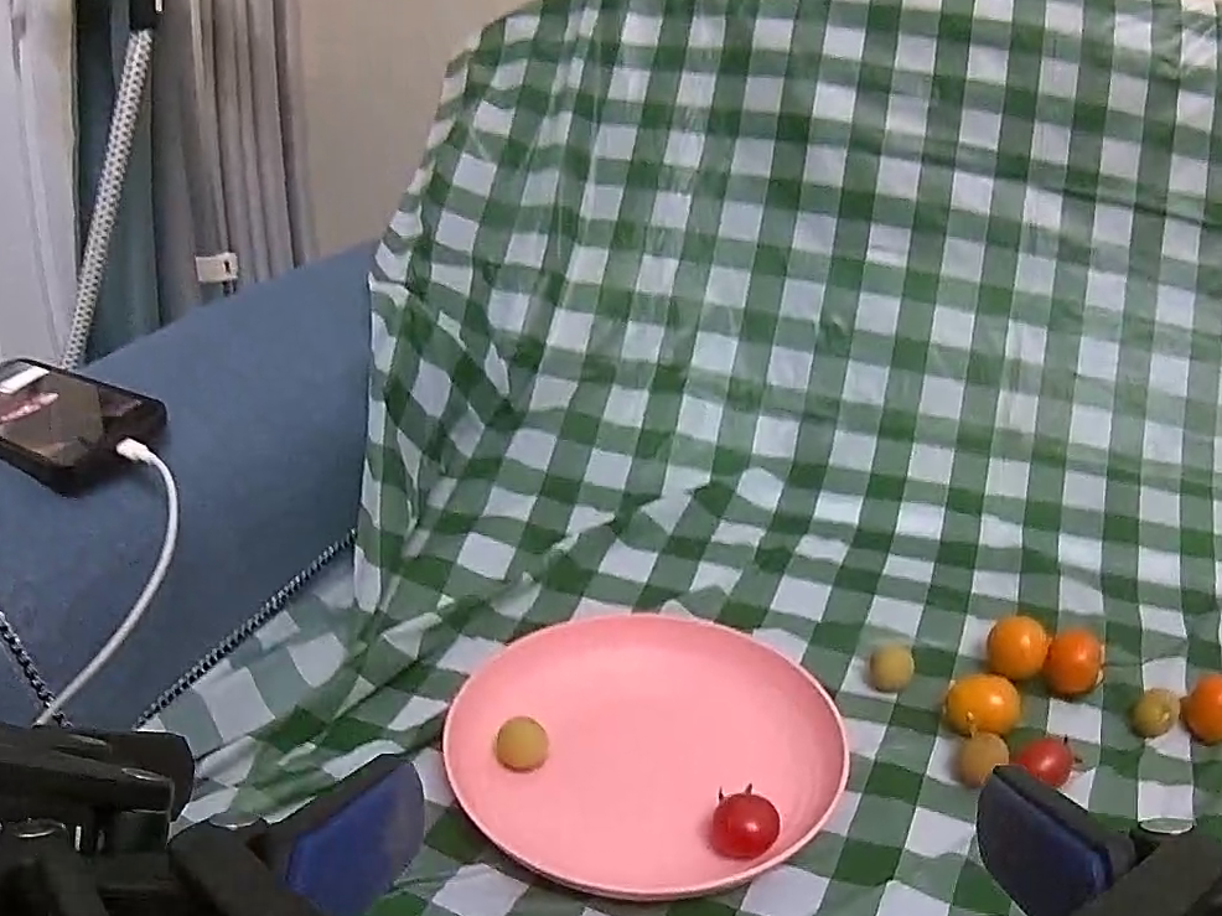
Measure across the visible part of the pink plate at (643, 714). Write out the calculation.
Real size ≈ 19.6 cm
Edge pixels: (441, 757), (850, 757)
Apparent size = 850 − 441 = 409 px
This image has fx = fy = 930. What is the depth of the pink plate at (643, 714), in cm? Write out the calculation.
Distance from the camera = focal length × real size / apparent size = 930 × 19.6 / 409 = 44.6 cm
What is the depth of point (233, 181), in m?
0.936
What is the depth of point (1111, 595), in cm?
59.1
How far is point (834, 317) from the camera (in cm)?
72.0
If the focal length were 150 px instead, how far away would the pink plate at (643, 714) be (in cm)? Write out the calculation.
Distance from the camera = focal length × real size / apparent size = 150 × 19.6 / 409 = 7.2 cm
